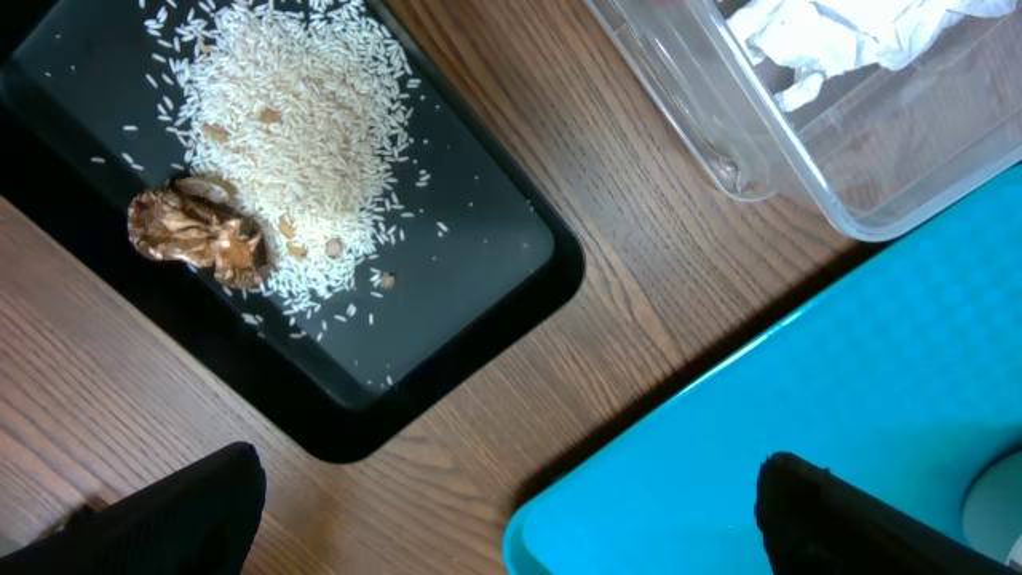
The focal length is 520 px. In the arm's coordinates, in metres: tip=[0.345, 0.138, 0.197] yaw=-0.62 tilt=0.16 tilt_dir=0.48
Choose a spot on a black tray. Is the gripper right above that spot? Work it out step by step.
Black tray: pixel (463, 273)
Going straight down, the gripper lands at: (486, 237)
Offset right in the image ≈ -0.013 m
Offset up in the image ≈ -0.022 m
Image right, in the arm's axes = (cos(yaw), sin(yaw)) = (cos(-0.62), sin(-0.62)) = (0.814, -0.581)
Image up, in the arm's axes = (-sin(yaw), cos(yaw)) = (0.581, 0.814)
Move = offset right × image right + offset up × image up = -0.013 × (0.814, -0.581) + (-0.022) × (0.581, 0.814) = (-0.023, -0.010) m
New position = tip + move = (0.345, 0.138) + (-0.023, -0.010) = (0.322, 0.128) m
Length of the move = √((-0.023)² + (-0.010)²) = 0.025 m
Lined up (within 0.02 m)? 0.025 ≥ 0.02, so no
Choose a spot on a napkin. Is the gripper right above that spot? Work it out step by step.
Napkin: pixel (845, 32)
Going straight down, the gripper lands at: (486, 237)
Offset right in the image ≈ 0.161 m
Offset up in the image ≈ 0.101 m
Image right, in the arm's axes = (cos(yaw), sin(yaw)) = (cos(-0.62), sin(-0.62)) = (0.814, -0.581)
Image up, in the arm's axes = (-sin(yaw), cos(yaw)) = (0.581, 0.814)
Move = offset right × image right + offset up × image up = 0.161 × (0.814, -0.581) + 0.101 × (0.581, 0.814) = (0.190, -0.011) m
New position = tip + move = (0.345, 0.138) + (0.190, -0.011) = (0.535, 0.127) m
Length of the move = √(0.190² + (-0.011)²) = 0.190 m
Lined up (within 0.02 m)? 0.190 ≥ 0.02, so no
